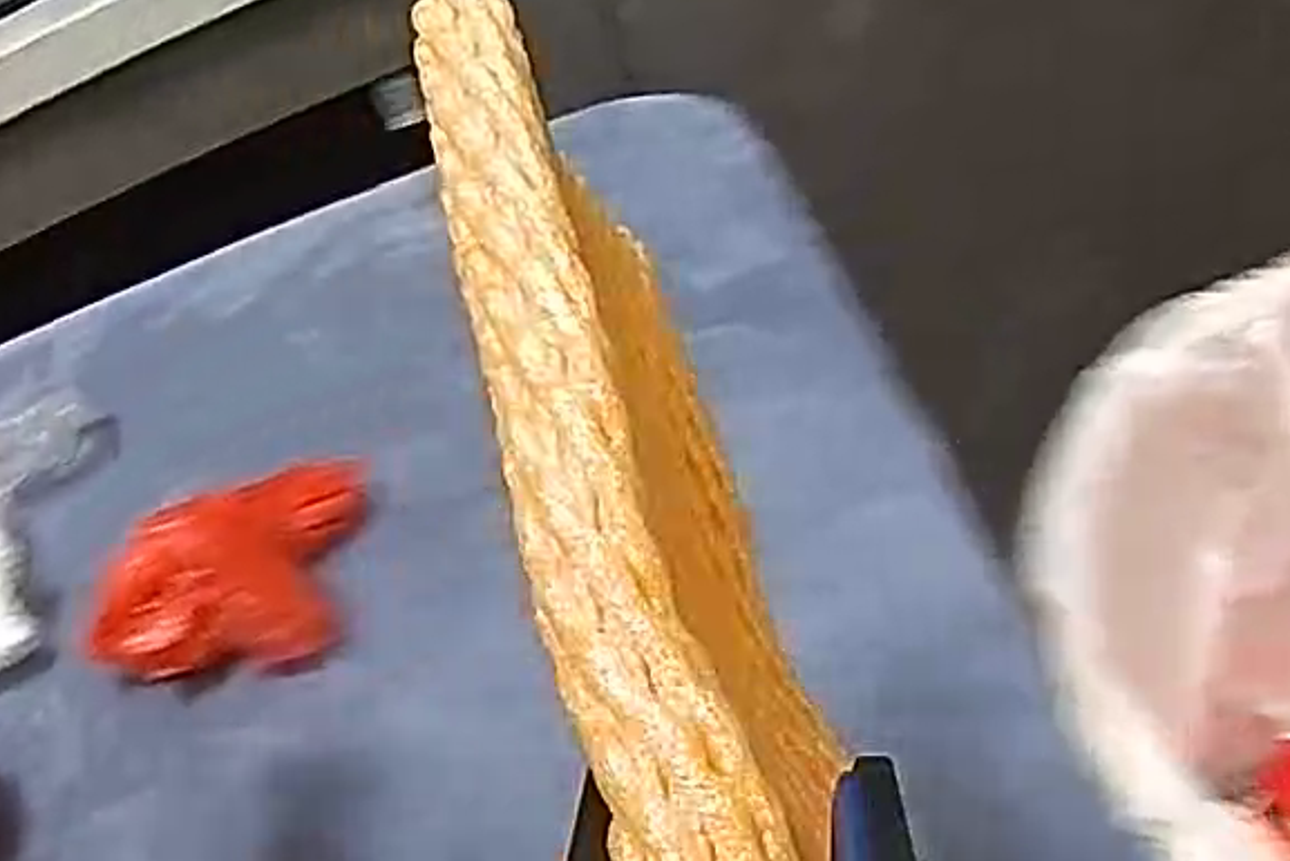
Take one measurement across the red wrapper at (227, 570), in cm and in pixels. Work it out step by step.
Actual span ≈ 4.8 cm
Edges: (219, 488), (237, 666)
Apparent span = √((237 − 219)² + (666 − 488)²) = 179 px
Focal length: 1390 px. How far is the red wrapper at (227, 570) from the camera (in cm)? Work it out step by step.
Depth = focal length × actual span / apparent span = 1390 × 4.8 / 179 = 37.3 cm
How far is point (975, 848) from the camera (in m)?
0.27
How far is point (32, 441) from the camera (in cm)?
48.8
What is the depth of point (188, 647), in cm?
35.1
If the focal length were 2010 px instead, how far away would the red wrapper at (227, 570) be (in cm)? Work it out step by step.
Depth = focal length × actual span / apparent span = 2010 × 4.8 / 179 = 53.9 cm
